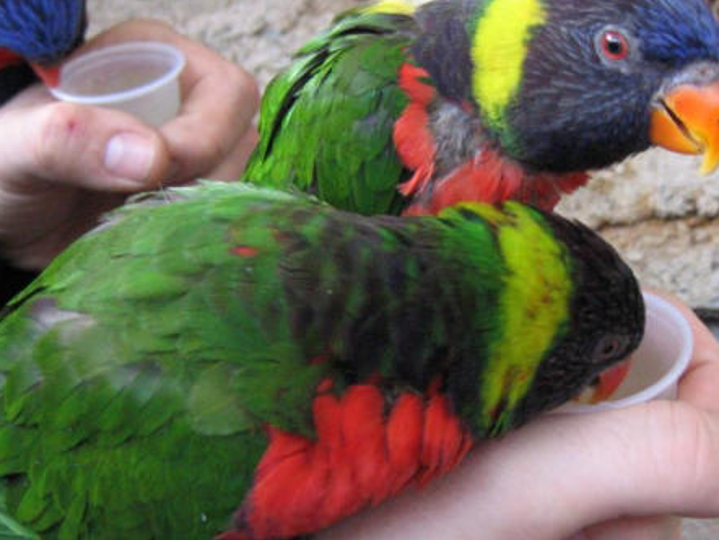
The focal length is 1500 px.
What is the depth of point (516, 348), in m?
0.400
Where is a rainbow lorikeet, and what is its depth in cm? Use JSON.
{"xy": [498, 88], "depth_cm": 47.1}
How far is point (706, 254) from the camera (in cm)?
58.5
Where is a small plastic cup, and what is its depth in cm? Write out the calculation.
Location: (649, 361)
Endpoints: (588, 412), (684, 317)
Span in the image = sqrt((684 - 588)^2 + (412 - 317)^2) = 135 px
Real span ≈ 4.0 cm
Depth = focal length * real span / span in the image = 1500 * 4.0 / 135 = 44.4 cm
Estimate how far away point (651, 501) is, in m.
0.401
